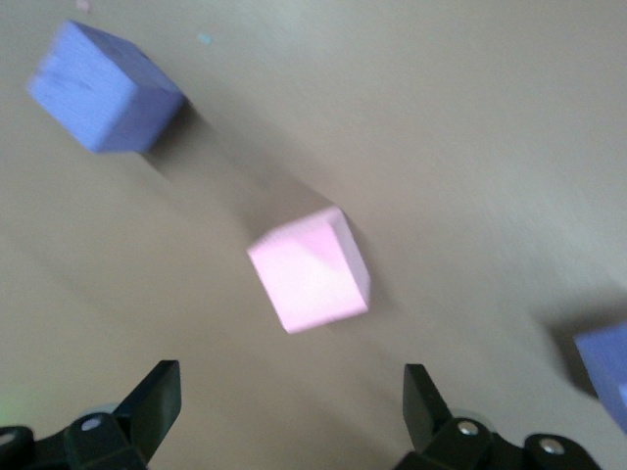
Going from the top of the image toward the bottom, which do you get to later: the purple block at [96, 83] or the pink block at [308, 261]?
The pink block
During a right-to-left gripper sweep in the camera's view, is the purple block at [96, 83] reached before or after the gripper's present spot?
After
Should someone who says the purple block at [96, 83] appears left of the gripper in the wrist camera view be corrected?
No
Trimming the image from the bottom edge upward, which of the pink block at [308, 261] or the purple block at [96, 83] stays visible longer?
The purple block
